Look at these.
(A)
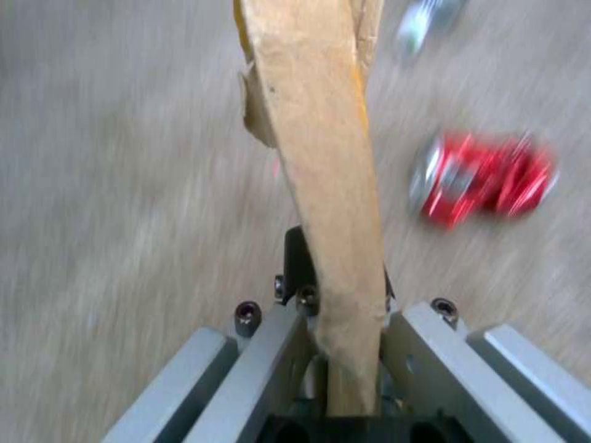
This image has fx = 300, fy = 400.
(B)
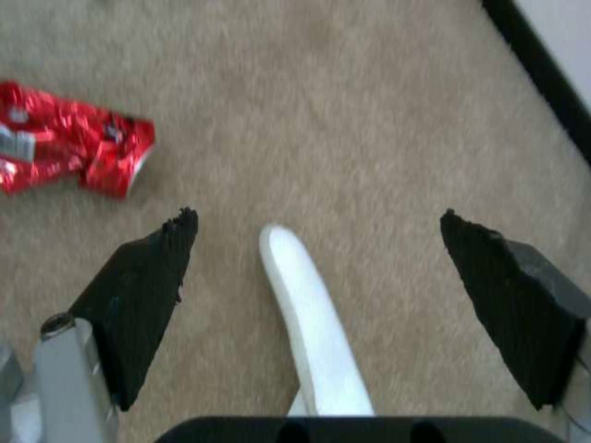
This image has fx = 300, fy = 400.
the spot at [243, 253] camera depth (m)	0.30
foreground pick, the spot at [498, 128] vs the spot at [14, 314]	spot at [14, 314]
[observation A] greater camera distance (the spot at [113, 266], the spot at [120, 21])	spot at [120, 21]
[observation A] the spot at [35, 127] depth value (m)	0.30
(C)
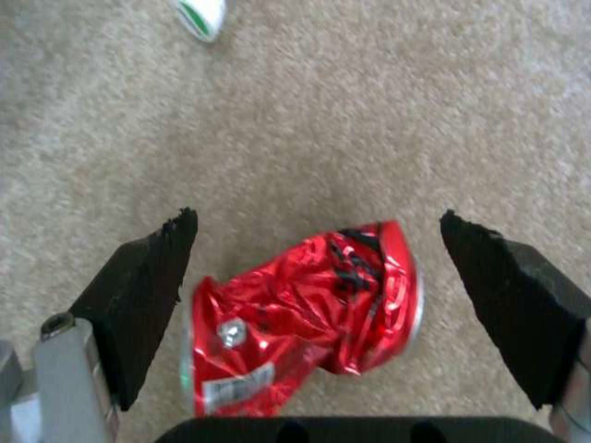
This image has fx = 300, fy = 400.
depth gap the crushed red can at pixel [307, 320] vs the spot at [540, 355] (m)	0.06
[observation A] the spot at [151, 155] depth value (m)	0.29
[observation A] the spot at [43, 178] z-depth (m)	0.28
